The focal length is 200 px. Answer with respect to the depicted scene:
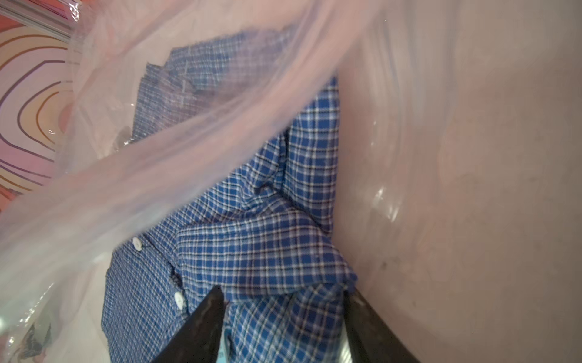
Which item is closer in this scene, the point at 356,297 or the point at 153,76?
the point at 356,297

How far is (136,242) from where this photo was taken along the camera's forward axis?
197 mm

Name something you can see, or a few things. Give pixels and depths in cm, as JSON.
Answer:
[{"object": "shirt", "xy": [252, 236], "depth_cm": 11.3}]

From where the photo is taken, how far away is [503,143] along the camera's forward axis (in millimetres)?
72

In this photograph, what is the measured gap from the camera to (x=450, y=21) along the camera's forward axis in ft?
0.269

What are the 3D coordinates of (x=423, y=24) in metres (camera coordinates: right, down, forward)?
(0.059, -0.063, 0.087)

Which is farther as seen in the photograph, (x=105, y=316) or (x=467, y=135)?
(x=105, y=316)

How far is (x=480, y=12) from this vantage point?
0.077 m

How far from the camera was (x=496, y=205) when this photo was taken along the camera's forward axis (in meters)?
0.073

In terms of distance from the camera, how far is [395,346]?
0.206ft

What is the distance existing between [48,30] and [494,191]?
0.779m

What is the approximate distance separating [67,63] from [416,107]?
72.9cm

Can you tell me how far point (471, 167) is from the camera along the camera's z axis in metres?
0.077

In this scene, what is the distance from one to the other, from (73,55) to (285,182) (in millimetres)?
690

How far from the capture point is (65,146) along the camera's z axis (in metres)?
0.482

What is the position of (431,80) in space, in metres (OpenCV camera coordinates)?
(0.061, -0.039, 0.084)

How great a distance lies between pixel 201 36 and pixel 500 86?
7.56 inches

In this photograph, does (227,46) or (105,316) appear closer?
(227,46)
